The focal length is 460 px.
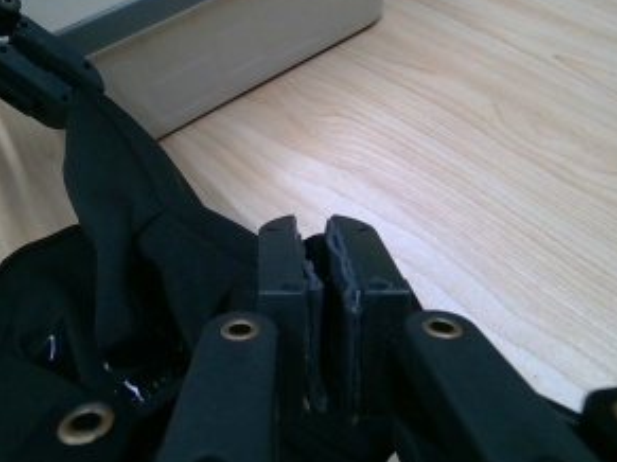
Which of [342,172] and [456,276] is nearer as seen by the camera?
[456,276]

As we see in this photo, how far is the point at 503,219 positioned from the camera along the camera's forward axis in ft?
0.76

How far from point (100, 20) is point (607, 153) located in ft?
0.87

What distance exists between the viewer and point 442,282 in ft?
0.70

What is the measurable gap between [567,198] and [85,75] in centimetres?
23.2

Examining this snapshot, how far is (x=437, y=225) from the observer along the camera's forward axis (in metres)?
0.23

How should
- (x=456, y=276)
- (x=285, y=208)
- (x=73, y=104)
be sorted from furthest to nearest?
(x=285, y=208) > (x=456, y=276) > (x=73, y=104)

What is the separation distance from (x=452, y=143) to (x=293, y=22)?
4.91 inches

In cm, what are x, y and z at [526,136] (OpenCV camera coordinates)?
(12.0, -5.2, 26.2)

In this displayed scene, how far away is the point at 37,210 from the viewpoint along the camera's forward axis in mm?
262

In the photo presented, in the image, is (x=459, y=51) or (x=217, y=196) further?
(x=459, y=51)

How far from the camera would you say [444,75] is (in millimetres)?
300

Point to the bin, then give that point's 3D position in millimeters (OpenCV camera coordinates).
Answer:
(251, 32), at (-35, -120, 274)

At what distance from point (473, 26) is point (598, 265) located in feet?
0.65

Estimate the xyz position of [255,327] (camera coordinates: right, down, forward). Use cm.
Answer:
(-0.8, 1.5, 6.9)

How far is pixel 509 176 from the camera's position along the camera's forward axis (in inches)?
9.69

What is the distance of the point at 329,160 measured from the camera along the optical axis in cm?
26.4

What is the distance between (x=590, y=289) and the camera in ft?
0.68

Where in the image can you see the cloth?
(124, 265)
